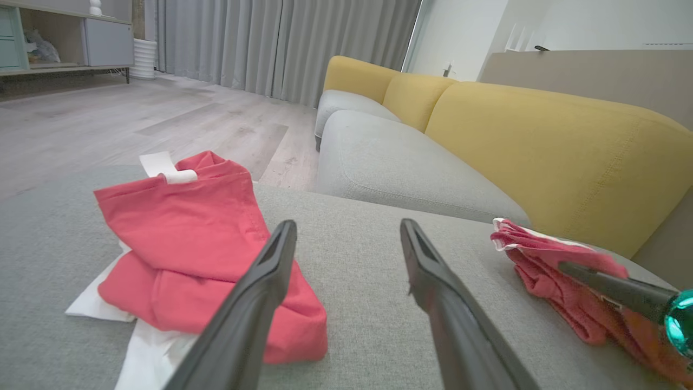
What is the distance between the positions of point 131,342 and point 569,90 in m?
1.507

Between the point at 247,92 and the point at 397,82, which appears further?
the point at 247,92

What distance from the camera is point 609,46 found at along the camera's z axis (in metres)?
1.152

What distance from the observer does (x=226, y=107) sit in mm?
2307

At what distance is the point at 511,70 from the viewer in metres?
1.427

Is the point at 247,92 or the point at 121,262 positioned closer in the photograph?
the point at 121,262

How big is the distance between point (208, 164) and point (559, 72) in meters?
1.487

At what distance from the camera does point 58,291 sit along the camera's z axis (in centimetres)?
17.9

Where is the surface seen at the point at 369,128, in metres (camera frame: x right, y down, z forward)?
(0.093, -0.326, 1.086)

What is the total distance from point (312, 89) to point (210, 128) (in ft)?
6.488

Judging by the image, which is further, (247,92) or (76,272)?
(247,92)

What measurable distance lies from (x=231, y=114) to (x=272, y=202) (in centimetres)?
212.8

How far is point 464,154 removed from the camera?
116.7 cm

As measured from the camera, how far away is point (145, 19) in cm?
250.4

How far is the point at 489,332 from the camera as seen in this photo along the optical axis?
2.42 inches

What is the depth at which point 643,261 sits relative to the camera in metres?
0.716

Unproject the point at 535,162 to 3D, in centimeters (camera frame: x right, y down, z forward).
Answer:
(57.3, -13.6, 79.0)
